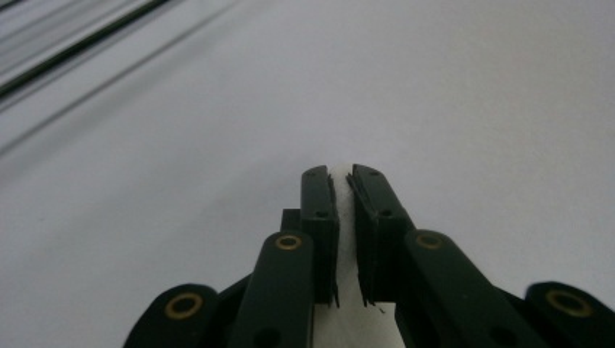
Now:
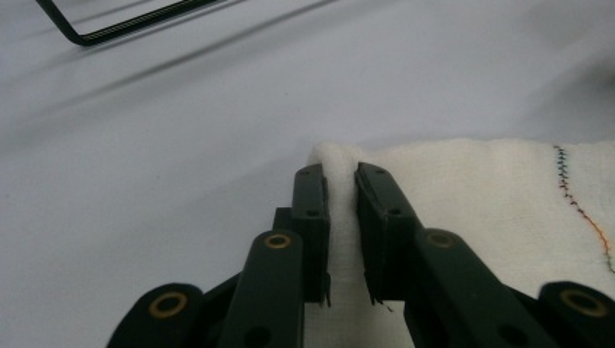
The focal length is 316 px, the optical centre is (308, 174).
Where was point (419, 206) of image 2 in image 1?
hidden
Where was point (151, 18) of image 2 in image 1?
out of view
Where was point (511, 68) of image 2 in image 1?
[304, 114]
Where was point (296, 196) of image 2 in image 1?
on the gripper
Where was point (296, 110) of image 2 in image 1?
[57, 235]
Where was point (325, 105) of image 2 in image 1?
[91, 218]
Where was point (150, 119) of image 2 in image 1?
out of view
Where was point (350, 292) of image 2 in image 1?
moved
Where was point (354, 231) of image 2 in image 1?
moved
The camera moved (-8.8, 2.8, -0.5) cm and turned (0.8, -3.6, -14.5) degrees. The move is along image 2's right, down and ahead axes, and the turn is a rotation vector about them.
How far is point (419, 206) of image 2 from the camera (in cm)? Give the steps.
In image 1: hidden, so can't triangulate
Depth by eye ≈ 9.8 cm
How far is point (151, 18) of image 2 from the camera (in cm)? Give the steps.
In image 1: out of view, so can't triangulate
Depth by eye ≈ 14.0 cm
